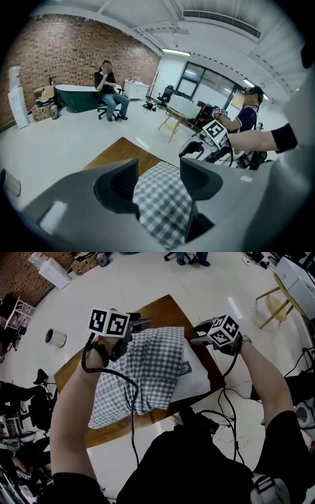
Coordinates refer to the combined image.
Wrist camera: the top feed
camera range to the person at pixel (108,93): 1.45 metres
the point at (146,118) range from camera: 2.45 metres
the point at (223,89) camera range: 3.19 metres
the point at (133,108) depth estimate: 2.73 metres
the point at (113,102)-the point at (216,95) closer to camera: The point at (113,102)
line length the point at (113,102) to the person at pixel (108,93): 0.34 metres
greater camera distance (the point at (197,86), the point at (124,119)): The point at (197,86)
